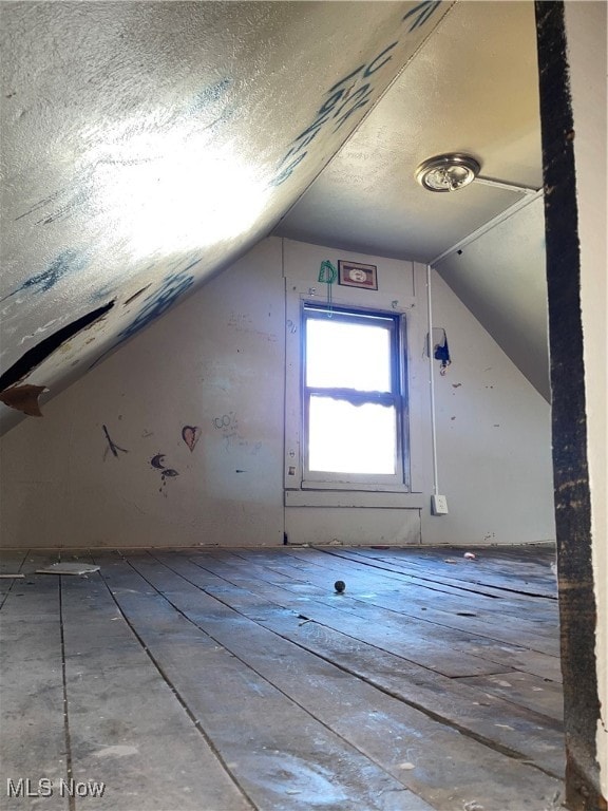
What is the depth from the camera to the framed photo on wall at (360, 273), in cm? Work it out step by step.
Edges: (337, 272), (377, 278)
True size parallel to the image plane ≈ 32.4 cm
Size in pixels = √((377 − 337)² + (278 − 272)²) = 40 px
Focal length ≈ 580 px
Depth = focal length × true size ÷ size in pixels = 580 × 32.4 ÷ 40 = 469.8 cm
